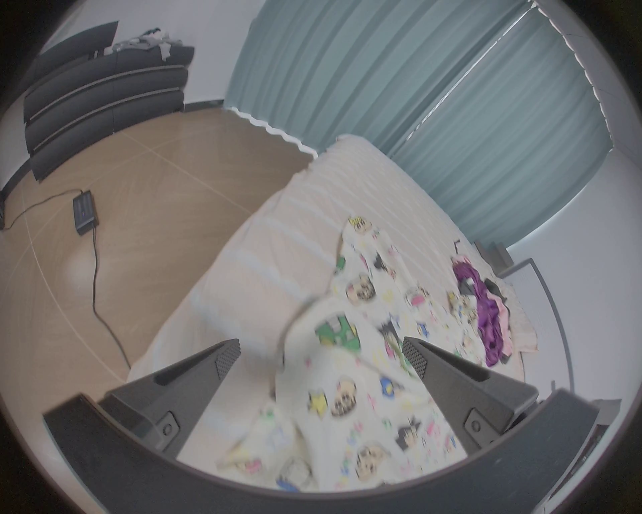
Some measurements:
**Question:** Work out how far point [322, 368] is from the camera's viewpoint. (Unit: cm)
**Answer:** 15.3 centimetres.

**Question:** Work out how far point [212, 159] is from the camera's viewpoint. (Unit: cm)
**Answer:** 82.8 centimetres.

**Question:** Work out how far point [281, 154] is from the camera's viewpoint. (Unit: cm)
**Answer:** 122.8 centimetres.

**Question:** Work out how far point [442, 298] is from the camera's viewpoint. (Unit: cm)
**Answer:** 38.4 centimetres.

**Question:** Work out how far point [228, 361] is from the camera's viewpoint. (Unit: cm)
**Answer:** 8.2 centimetres.

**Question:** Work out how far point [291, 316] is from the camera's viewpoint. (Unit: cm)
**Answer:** 18.0 centimetres.

